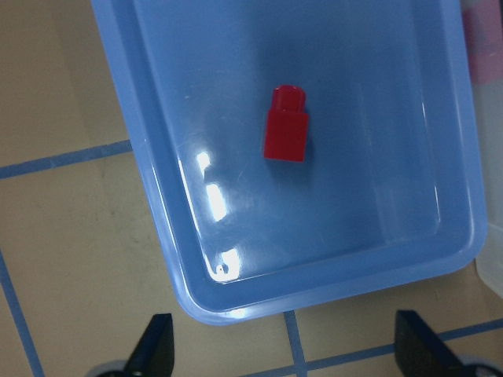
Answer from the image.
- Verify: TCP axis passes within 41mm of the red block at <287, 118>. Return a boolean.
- false
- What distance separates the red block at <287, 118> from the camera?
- 274mm
